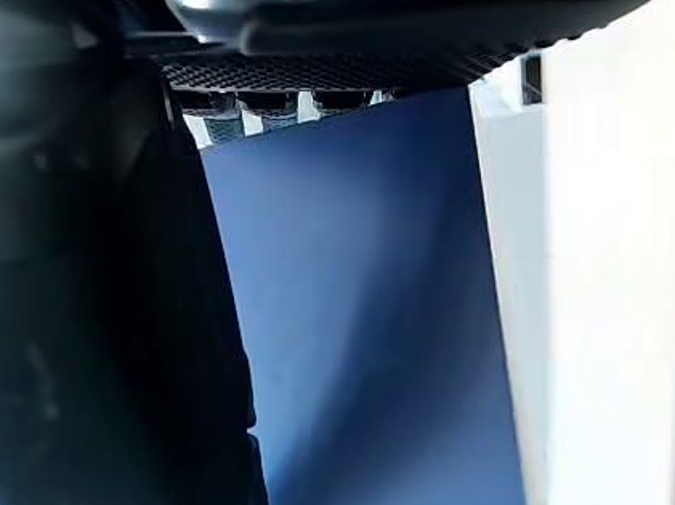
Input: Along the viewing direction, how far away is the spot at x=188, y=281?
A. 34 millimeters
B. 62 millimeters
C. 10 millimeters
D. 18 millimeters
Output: B
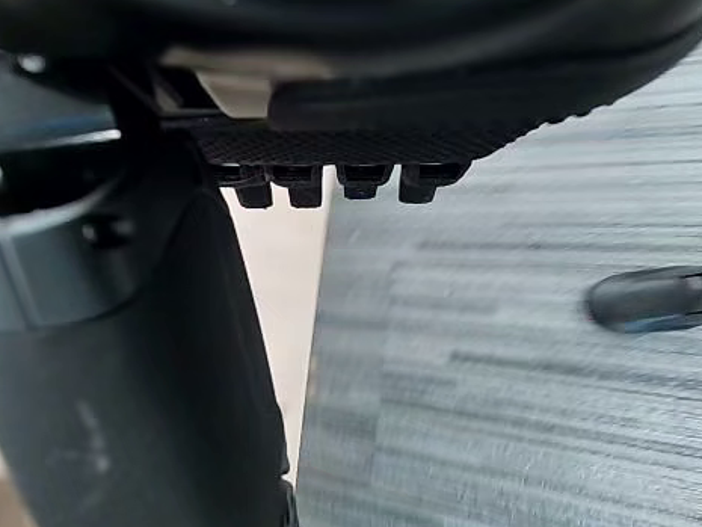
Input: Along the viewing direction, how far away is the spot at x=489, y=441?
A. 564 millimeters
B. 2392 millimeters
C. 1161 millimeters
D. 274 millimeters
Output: A
